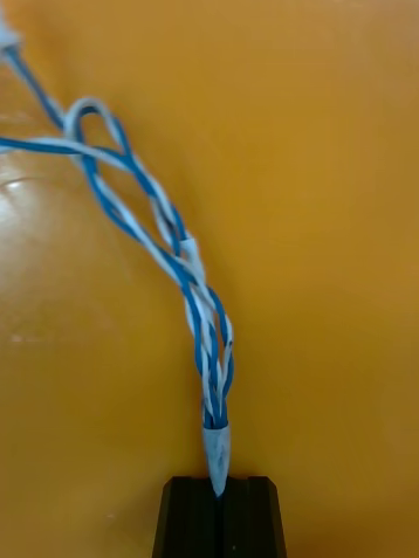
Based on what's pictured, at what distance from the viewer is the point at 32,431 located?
0.100m

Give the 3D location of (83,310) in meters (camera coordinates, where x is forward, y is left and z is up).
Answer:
(0.090, 0.024, -0.006)

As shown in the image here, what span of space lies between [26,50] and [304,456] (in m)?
0.095

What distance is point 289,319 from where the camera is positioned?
0.090 metres

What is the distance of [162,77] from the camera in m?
0.077

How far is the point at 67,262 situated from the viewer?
87mm

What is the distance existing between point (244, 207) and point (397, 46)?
0.037 m

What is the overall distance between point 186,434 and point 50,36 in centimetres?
8.0

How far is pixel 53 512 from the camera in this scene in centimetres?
10.7

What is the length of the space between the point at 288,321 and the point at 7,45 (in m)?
0.069

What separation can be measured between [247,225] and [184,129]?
0.020 m

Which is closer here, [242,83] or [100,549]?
[242,83]

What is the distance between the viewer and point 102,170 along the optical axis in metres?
0.082

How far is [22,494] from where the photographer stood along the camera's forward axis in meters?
0.105

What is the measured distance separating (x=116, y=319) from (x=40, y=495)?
4.8cm

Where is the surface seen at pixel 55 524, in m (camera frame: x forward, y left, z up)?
(0.108, 0.035, -0.057)

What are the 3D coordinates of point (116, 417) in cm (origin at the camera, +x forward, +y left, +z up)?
(9.8, 1.9, -2.9)

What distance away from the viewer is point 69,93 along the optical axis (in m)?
0.078

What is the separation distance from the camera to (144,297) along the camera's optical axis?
89mm
